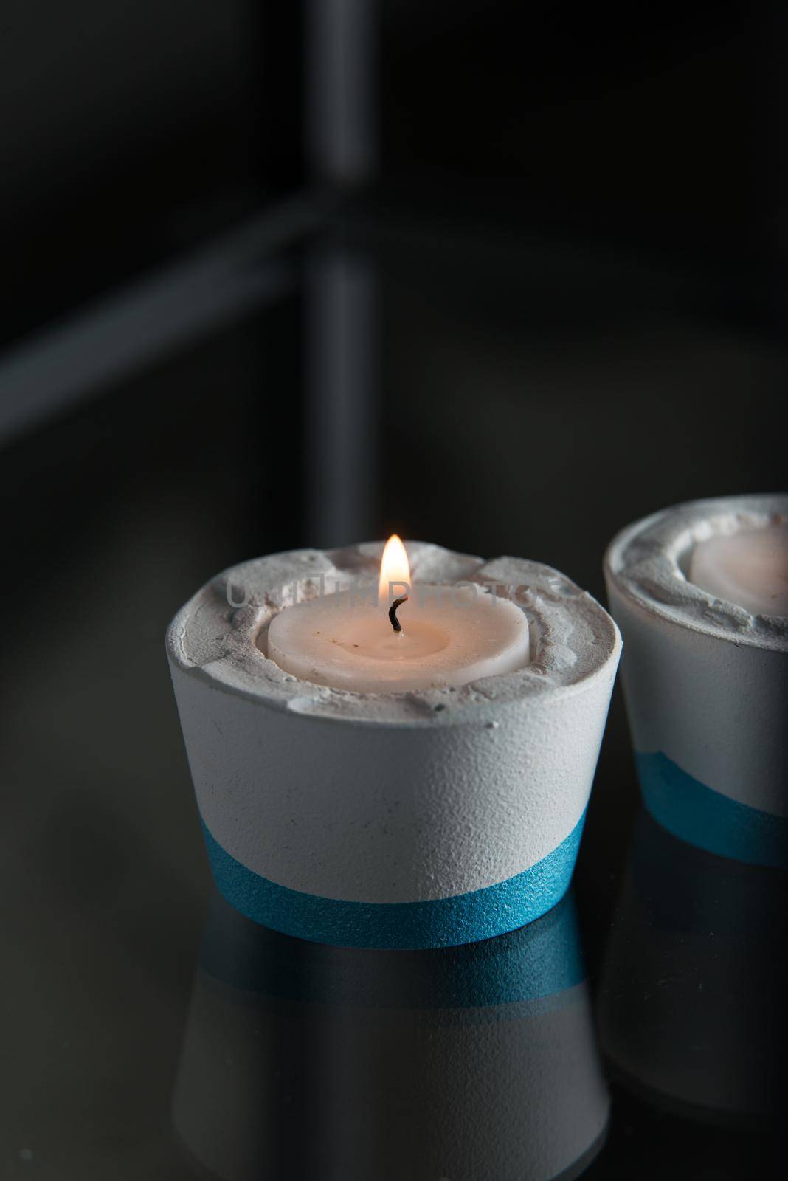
The white concrete candle holder near 391,759 lies at roughly 11.3 inches from the camera.
The estimate for the length of the textured concrete rim near 478,702 is 2.6 inches.
In this image, the depth of the textured concrete rim near 478,702 is roughly 11.4 inches.
A grasp on the white concrete candle holder near 391,759 requires a jaw opening of about 2.3 inches.
